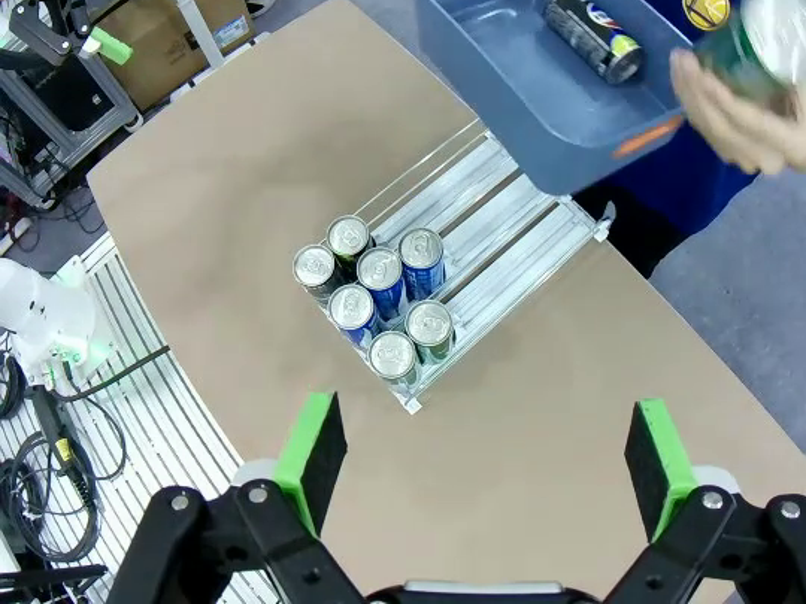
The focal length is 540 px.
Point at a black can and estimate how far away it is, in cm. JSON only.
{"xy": [594, 36], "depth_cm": 51.1}
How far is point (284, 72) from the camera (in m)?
0.864
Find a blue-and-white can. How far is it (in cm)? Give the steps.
Pixel: (423, 249)
Opposite edges: (403, 267), (441, 259)
Span in the image = √((441 − 403)² + (267 − 259)²) = 39 px
Real span ≈ 4.4 cm
Depth = focal length × real span ÷ span in the image = 540 × 4.4 ÷ 39 = 60.9 cm
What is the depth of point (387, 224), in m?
0.765
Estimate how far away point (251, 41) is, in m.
1.950
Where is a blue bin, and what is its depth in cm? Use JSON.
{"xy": [561, 96], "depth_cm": 53.7}
